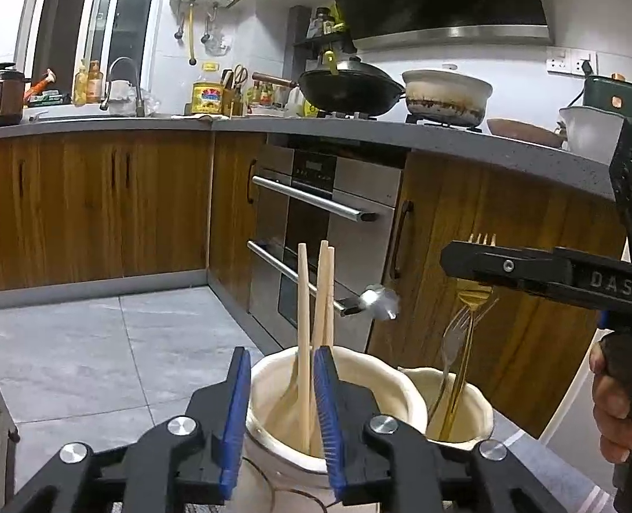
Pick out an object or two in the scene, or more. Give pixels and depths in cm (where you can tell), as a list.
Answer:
- larger cream pot [313,507]: 11.8 cm
- chopsticks [303,311]

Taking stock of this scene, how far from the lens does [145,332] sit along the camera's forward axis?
4.050 ft

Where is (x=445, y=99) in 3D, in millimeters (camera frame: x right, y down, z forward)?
(325, -385, 775)

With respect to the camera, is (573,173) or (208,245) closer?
(573,173)

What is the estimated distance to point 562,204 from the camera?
1.323 feet

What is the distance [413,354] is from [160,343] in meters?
0.940

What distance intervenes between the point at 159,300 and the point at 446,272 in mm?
1528

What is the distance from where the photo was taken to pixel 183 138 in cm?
138.3

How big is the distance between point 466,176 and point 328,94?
2.285 ft

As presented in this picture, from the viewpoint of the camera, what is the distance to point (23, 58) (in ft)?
4.077

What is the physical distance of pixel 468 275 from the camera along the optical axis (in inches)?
6.76

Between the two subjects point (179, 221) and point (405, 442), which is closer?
point (405, 442)

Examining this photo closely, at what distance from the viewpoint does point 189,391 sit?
0.985m

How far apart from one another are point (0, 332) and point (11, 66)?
1.179m

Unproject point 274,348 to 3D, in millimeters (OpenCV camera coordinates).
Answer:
(-134, 306, 1150)

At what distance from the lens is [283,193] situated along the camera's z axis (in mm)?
931

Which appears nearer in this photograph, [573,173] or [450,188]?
[573,173]

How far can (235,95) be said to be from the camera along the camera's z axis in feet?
5.734
